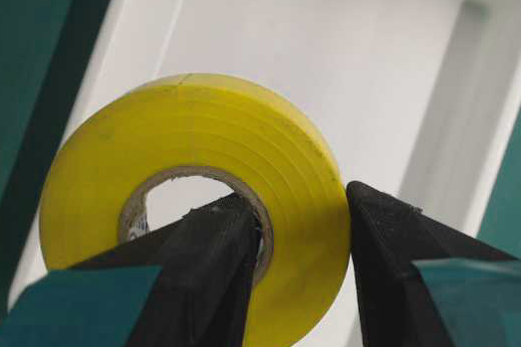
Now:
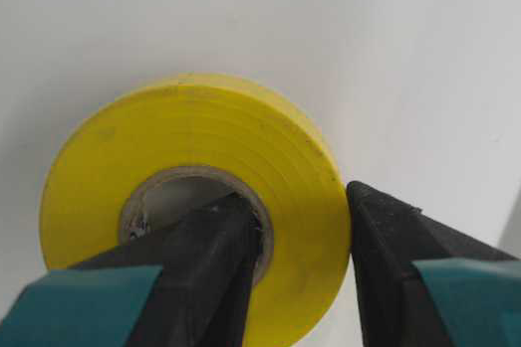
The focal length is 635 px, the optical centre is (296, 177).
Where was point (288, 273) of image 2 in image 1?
moved
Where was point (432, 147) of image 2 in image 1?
[366, 145]
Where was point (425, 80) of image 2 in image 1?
[361, 114]
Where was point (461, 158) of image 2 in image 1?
[379, 151]
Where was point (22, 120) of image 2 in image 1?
hidden
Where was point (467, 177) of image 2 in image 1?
[382, 160]
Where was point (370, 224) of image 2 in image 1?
on the gripper
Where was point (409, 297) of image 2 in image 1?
on the gripper
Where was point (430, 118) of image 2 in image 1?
[364, 132]
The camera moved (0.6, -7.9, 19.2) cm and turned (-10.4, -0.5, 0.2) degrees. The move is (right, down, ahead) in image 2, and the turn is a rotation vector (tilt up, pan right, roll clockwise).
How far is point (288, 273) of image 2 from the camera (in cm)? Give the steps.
Match in image 1: it moved, so can't triangulate
Depth by eye ≈ 13.8 cm
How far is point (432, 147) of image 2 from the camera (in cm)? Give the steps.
Match in image 1: (366, 145)
Lens distortion: small
Without the rotation = (366, 145) rotated by (10.4, 0.5, -0.2) degrees = (373, 27)
Shift in y = 27 − 147 = -120 px
Pixels from centre = 27 − 177 = -150 px
Depth = (focal length × move down − pixels from centre × move ahead) / shift = (635 × (-7.9) − (-150) × 19.2) / (-120) = (-5016.5 − (-2880)) / (-120) = -2136.5 / (-120) = 17.8 cm
